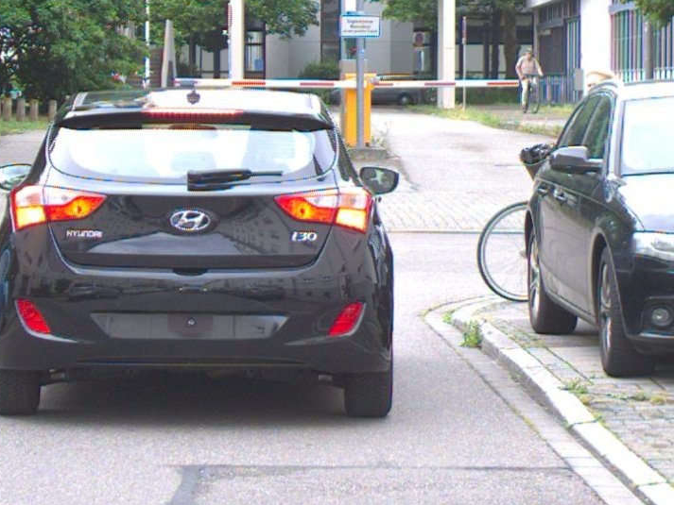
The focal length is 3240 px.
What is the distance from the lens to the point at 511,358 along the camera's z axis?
1763 centimetres

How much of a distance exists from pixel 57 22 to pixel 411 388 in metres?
53.6

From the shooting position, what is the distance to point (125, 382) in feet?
47.0

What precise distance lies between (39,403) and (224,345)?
1.01 m

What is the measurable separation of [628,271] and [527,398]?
82cm

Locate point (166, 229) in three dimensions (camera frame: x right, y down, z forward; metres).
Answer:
(-0.72, -0.10, 13.64)

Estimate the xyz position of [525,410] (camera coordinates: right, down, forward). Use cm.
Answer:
(86, 72, 1496)

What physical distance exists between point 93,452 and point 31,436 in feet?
2.14

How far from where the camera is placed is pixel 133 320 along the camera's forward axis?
13.7 metres

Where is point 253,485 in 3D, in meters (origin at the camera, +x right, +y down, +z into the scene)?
(-0.31, 0.86, 12.04)

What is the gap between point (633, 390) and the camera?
15.2m

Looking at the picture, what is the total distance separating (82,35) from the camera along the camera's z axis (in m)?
65.9

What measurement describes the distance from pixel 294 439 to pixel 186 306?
719 millimetres

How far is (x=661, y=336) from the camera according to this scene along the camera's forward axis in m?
15.4

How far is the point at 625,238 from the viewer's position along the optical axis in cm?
1589

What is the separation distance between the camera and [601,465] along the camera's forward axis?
12.9 meters

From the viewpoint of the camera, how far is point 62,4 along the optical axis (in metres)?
65.3
